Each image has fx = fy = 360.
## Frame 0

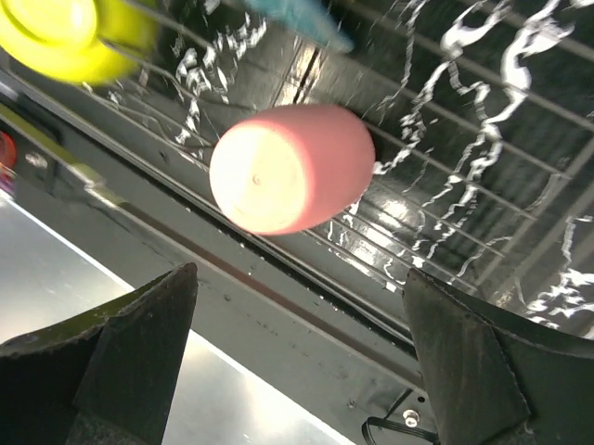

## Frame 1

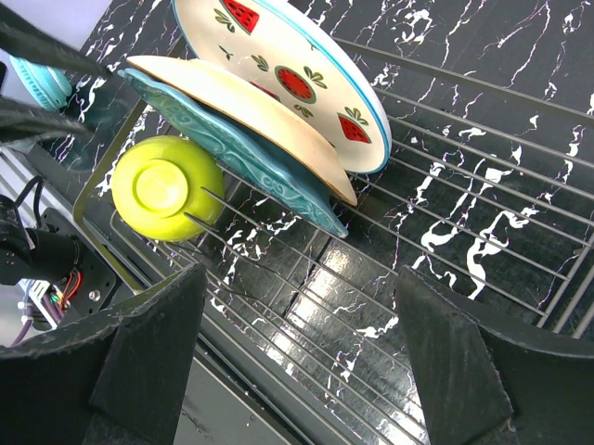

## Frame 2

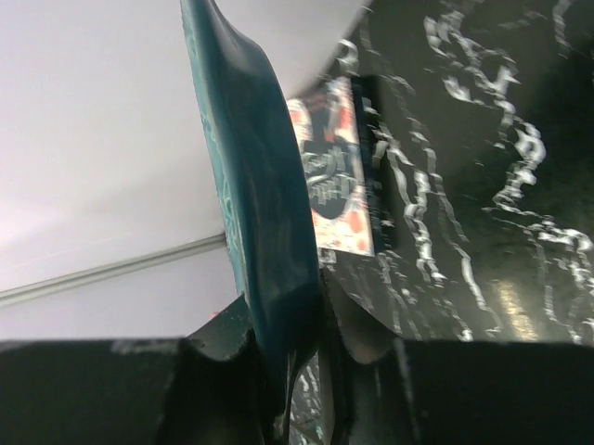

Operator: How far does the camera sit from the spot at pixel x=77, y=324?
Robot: Approximately 85.0 centimeters
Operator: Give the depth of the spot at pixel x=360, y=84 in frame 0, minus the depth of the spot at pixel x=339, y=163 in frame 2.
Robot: -15.7 centimeters
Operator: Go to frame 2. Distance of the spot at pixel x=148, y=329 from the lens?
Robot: Approximately 90.3 centimeters
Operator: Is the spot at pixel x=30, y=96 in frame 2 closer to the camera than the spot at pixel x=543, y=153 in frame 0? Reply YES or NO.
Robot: NO
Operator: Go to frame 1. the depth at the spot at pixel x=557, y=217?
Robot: Approximately 29.3 centimeters
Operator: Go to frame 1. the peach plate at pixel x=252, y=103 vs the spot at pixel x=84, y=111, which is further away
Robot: The spot at pixel x=84, y=111
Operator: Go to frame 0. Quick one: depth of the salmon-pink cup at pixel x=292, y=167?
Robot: Approximately 15.6 centimeters
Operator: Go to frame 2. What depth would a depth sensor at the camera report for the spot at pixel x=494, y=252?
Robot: Approximately 29.9 centimeters
